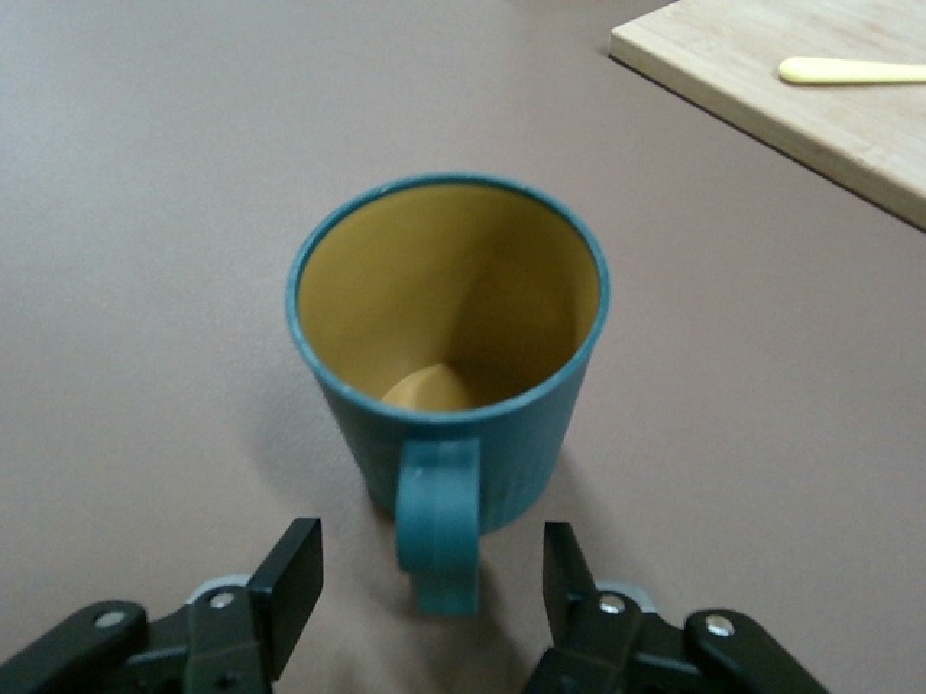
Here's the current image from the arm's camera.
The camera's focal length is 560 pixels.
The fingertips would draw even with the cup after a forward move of 6 cm.
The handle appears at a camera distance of 11 cm.
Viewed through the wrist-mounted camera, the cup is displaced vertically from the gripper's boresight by 6 cm up.
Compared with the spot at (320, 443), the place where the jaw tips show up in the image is lower.
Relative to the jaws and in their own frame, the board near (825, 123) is 21 cm right, 18 cm up and 17 cm forward.
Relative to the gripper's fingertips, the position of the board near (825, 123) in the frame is higher.
